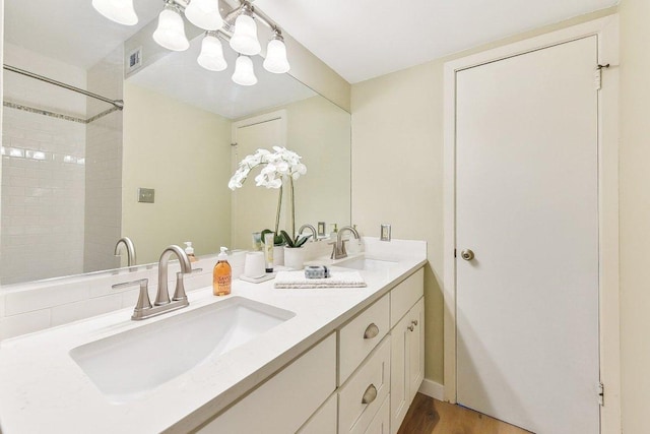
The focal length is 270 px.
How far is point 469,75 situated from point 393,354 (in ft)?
5.11

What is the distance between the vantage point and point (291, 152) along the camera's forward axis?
162 centimetres

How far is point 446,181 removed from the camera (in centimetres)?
163

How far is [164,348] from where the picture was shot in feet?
2.59

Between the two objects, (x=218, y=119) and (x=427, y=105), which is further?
(x=427, y=105)

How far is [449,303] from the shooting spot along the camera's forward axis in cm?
163

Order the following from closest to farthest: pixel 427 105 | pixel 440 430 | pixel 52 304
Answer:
pixel 52 304 → pixel 440 430 → pixel 427 105

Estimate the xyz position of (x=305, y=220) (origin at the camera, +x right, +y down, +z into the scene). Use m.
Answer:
(-0.13, 0.02, 1.76)

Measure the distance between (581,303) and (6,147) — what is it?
2.21 m

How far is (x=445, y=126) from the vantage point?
163 cm

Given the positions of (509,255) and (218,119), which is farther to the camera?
(509,255)

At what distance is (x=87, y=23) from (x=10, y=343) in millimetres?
919

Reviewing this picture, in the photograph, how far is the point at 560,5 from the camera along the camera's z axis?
1.26 m

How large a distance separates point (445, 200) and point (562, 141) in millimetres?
597

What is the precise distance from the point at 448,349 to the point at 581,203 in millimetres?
1029

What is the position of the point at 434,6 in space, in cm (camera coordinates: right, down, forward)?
(51, -98, 128)

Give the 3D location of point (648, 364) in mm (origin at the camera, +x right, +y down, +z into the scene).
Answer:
(1152, 524, 978)

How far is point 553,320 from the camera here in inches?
54.1

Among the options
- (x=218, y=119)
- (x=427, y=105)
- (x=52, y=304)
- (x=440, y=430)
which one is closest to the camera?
(x=52, y=304)

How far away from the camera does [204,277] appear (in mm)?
1122

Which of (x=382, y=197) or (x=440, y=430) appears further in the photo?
(x=382, y=197)

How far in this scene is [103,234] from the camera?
34.8 inches

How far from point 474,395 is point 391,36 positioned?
2061mm
